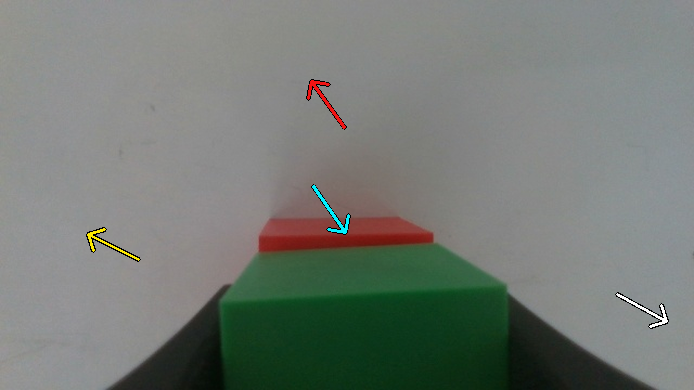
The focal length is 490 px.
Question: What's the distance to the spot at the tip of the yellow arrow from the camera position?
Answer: Roughly 18.0 cm

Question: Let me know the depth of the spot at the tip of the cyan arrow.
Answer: Roughly 16.3 cm

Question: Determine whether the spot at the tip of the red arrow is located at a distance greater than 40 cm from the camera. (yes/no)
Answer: No

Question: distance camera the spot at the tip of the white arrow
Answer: Roughly 19.9 cm

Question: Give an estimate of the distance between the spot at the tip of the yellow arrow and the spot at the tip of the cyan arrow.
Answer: Roughly 9.5 cm

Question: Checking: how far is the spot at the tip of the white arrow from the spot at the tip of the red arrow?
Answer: Roughly 17.1 cm

